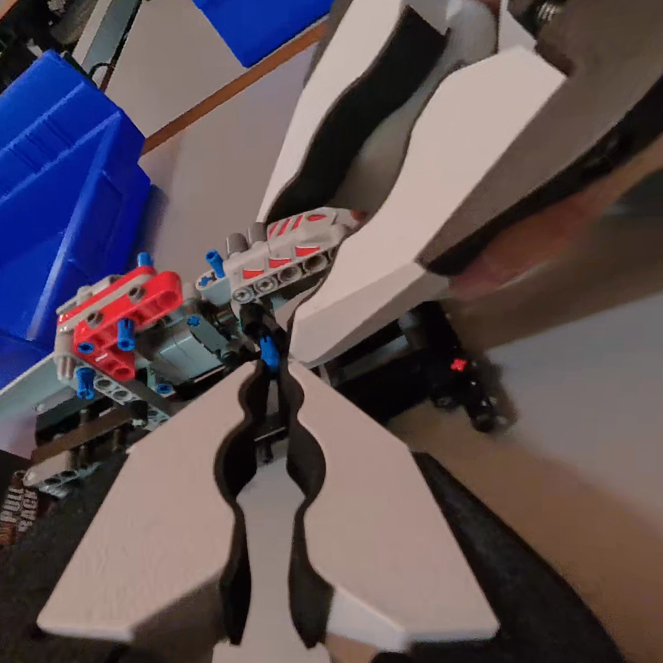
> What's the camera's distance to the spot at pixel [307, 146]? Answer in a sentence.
The depth is 15.2 centimeters.
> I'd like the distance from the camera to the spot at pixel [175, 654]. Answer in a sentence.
The spot at pixel [175, 654] sits about 5.9 centimeters away.
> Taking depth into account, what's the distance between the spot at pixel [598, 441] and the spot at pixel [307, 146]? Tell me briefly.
Straight line: 12.1 centimeters.
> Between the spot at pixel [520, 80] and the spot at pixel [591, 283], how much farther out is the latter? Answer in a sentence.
Depth difference is 6.9 centimeters.
